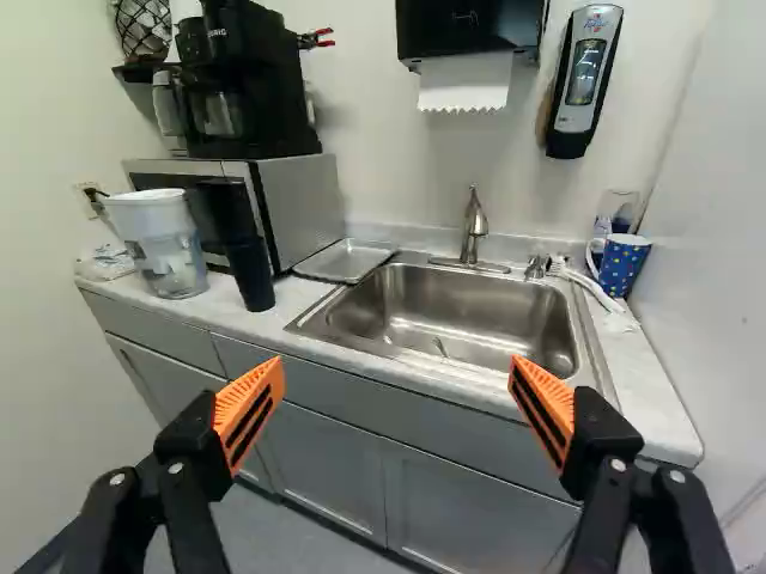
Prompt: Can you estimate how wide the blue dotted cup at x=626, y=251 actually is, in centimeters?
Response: Close to 13.6 centimeters.

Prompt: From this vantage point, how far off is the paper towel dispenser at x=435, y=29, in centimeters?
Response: That's 56.3 centimeters.

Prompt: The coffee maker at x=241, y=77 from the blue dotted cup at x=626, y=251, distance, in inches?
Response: Estimated: 40.7 inches.

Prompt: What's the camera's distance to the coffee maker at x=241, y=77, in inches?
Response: The camera is 27.9 inches from the coffee maker at x=241, y=77.

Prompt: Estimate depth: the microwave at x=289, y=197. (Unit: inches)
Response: Roughly 30.8 inches from the viewpoint.

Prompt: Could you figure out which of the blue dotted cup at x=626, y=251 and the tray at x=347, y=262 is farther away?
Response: the tray

